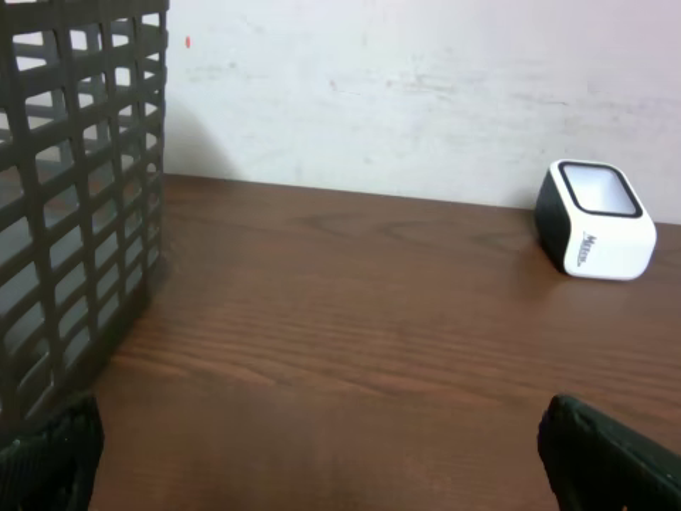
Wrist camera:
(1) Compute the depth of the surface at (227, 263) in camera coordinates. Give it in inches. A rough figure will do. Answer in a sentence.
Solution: The surface at (227, 263) has a depth from the camera of 17in.
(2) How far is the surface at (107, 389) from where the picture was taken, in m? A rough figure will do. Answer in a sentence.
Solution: The estimated depth of the surface at (107, 389) from the camera is 0.30m.
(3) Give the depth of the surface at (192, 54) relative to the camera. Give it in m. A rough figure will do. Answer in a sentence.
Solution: Along the camera's viewing axis, the surface at (192, 54) is 0.53m out.
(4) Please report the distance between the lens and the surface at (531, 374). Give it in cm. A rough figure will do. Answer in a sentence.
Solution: The camera is separated from the surface at (531, 374) by 35cm.
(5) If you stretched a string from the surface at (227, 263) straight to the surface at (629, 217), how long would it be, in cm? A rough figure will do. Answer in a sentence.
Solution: From the surface at (227, 263) to the surface at (629, 217) it is 40cm.
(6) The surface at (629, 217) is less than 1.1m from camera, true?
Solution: yep
